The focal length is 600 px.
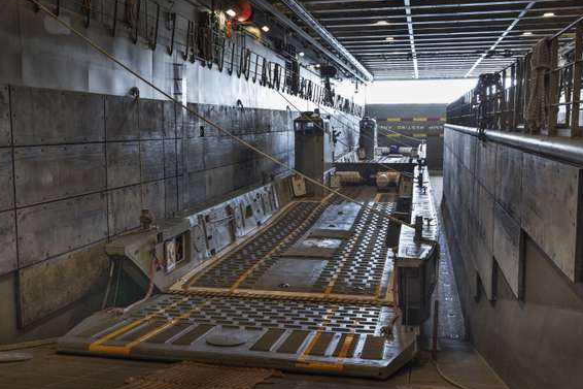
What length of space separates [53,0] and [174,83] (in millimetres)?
3603

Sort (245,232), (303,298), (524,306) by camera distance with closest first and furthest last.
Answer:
(524,306)
(303,298)
(245,232)

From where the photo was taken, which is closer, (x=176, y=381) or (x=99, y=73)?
(x=176, y=381)

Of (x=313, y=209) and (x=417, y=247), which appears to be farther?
(x=313, y=209)

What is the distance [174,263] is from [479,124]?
6.54m

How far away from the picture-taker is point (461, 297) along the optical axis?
11691mm

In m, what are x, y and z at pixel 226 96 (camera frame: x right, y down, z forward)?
(-1.42, -2.13, 13.08)

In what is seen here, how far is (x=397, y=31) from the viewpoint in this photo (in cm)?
2026

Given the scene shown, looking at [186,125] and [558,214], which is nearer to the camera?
[558,214]

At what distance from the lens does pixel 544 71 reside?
584 centimetres

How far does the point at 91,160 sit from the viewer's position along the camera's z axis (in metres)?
7.42

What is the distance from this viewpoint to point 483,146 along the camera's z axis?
9.83m

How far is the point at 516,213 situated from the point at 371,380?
246cm

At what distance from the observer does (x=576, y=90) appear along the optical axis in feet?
15.5

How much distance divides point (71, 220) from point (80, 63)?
6.27ft

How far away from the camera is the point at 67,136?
22.6 ft

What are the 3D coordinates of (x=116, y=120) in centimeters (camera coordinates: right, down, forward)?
(-235, -100, 806)

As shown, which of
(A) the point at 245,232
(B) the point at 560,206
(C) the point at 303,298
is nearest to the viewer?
(B) the point at 560,206

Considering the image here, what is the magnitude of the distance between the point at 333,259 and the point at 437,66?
26.1m

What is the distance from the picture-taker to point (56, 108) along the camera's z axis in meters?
6.64

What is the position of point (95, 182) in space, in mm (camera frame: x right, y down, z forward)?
(-2466, -155, 7525)

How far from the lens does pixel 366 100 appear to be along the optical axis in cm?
4475

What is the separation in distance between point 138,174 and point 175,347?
387 centimetres
